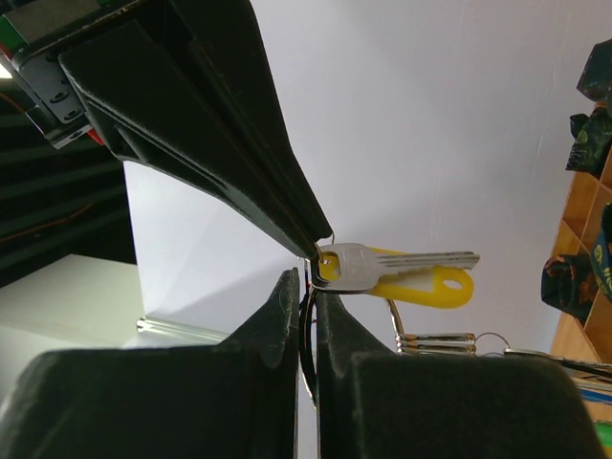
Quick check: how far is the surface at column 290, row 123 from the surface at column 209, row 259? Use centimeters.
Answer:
36.9 cm
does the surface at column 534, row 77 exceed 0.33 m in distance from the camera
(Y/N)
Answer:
Y
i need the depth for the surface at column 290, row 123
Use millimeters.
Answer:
715 mm
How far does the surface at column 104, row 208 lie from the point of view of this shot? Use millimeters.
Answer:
2264 mm
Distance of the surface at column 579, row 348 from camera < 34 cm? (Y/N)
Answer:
N
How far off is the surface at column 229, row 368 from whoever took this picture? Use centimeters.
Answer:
3.2 cm
